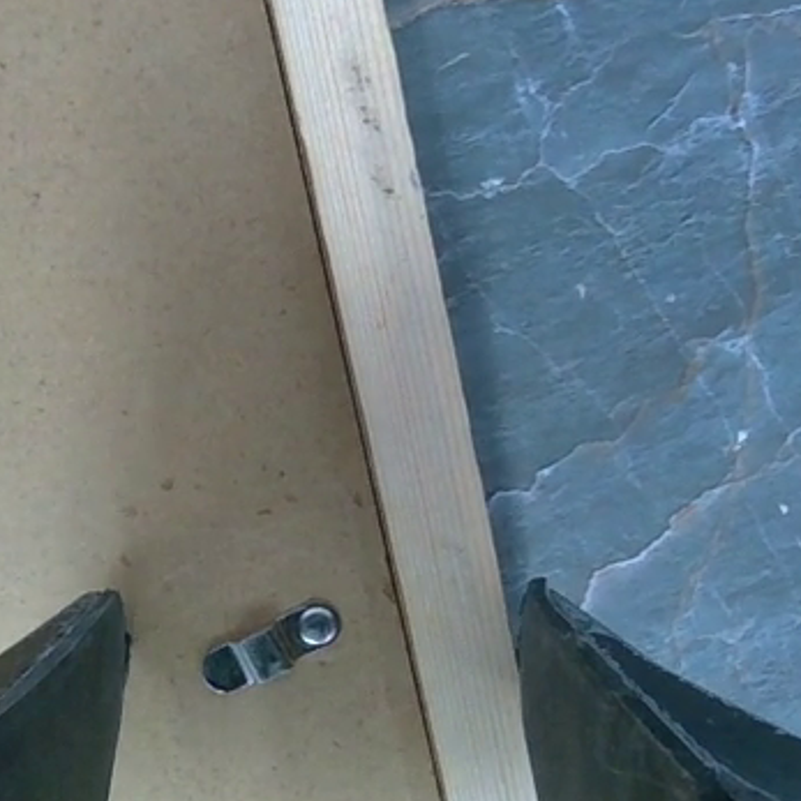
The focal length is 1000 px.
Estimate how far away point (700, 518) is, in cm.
16.8
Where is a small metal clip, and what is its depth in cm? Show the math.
Position in the image: (245, 663)
Edges: (205, 683), (338, 616)
Apparent span = sqrt((338 - 205)^2 + (683 - 616)^2) = 149 px
Actual span ≈ 2.5 cm
Distance from the camera = focal length * actual span / apparent span = 1000 * 2.5 / 149 = 16.8 cm
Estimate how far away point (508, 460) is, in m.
0.165
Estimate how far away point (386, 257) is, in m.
0.156
